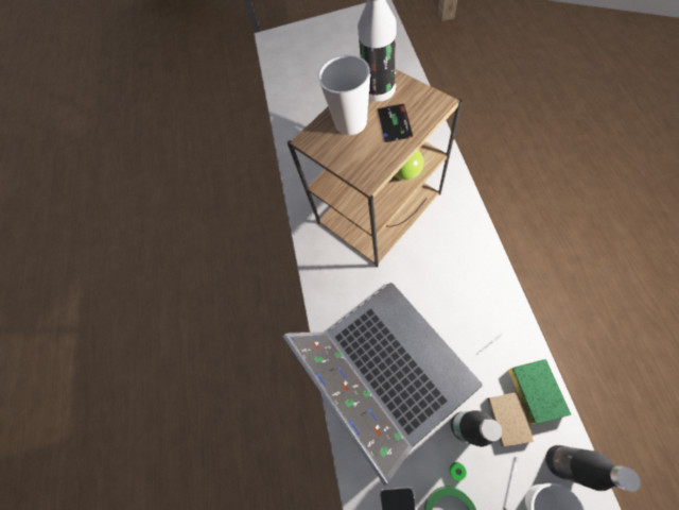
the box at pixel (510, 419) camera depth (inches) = 30.1
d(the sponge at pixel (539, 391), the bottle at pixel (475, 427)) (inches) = 9.2
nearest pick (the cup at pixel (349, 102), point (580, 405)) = cup at pixel (349, 102)
